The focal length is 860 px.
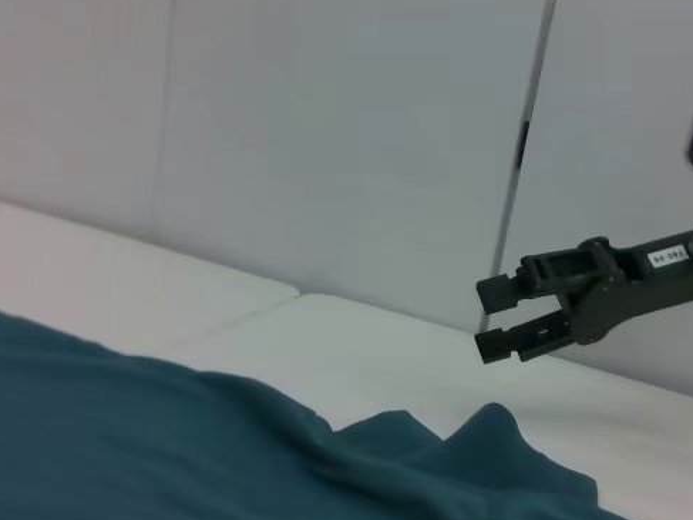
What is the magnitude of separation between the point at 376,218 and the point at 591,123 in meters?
0.220

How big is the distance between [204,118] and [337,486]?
52.7 cm

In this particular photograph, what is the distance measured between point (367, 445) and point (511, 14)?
0.421 meters

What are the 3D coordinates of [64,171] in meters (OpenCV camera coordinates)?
(-0.319, -0.100, 0.987)

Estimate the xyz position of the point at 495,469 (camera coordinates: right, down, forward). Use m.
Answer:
(0.087, 0.122, 0.510)

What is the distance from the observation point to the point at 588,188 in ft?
2.490

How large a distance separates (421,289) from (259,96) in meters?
0.254

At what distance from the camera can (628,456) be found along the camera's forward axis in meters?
0.599

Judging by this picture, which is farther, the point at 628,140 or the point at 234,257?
the point at 234,257

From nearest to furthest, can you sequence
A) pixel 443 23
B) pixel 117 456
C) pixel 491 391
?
pixel 117 456 < pixel 491 391 < pixel 443 23

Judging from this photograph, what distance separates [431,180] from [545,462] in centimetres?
34.8

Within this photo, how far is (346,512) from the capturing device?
45.0cm

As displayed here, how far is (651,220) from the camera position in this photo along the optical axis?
2.443 ft

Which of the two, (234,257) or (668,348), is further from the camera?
(234,257)

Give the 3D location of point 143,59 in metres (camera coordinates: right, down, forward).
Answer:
(-0.215, -0.212, 0.918)

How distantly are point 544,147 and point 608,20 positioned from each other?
11.7 cm

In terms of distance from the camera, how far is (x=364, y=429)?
21.77 inches

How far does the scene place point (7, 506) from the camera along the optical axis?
41.1 centimetres

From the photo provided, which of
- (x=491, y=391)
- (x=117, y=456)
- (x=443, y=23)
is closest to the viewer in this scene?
(x=117, y=456)

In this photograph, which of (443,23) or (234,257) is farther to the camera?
(234,257)

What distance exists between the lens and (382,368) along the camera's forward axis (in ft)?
2.271

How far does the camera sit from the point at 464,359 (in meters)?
0.744

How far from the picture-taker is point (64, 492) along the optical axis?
1.413ft
